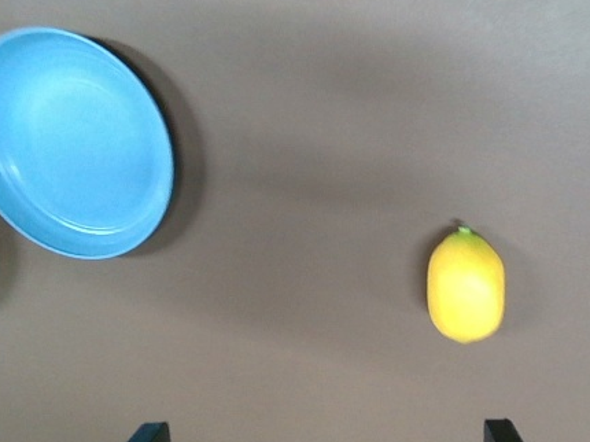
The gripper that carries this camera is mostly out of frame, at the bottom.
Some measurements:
Question: So if I just push forward from here, do I pass within 4.7 cm of the lemon near [465, 287]? Answer yes or no.
Answer: No

Question: Work out where to send the fingers, relative to themselves, to reach the blue plate near [66, 143].
Answer: Left: 25.2 cm, up: 10.4 cm and forward: 32.4 cm

Question: Going 10 cm along the direction the fingers point: short of the lemon near [465, 287] still? Answer yes or no.
Answer: Yes

